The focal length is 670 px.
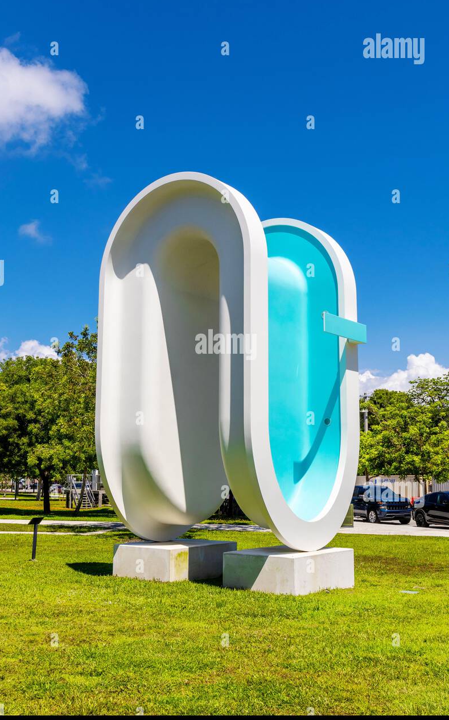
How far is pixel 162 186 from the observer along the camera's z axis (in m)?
11.9

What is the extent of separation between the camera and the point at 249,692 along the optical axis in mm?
5702

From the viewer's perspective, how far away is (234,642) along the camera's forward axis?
7447mm

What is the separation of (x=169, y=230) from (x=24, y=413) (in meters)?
23.3

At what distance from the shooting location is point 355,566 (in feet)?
48.0

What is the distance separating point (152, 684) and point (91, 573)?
23.7 feet

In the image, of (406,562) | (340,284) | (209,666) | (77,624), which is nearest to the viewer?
(209,666)

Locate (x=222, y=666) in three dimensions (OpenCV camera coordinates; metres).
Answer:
(-0.02, 3.00, 6.49)

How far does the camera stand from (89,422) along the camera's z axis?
76.2ft

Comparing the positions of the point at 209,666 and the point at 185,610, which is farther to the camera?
the point at 185,610

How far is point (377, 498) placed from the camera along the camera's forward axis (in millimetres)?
33340

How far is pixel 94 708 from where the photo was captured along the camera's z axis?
17.5 feet

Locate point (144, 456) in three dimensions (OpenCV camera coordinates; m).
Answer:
(-1.39, 1.68, 11.65)

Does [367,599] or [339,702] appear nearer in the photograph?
[339,702]

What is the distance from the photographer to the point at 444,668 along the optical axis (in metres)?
6.50

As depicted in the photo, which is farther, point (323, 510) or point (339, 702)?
point (323, 510)

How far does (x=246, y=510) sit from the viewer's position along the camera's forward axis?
35.1 feet

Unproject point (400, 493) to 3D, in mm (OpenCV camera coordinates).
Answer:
(11462, 8669, 43366)

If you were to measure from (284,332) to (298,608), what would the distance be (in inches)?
186

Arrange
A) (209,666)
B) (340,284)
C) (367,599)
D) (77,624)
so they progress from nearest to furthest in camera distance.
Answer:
1. (209,666)
2. (77,624)
3. (367,599)
4. (340,284)

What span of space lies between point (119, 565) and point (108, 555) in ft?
14.4

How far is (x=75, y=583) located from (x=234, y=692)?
21.5ft

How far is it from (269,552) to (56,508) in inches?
1432
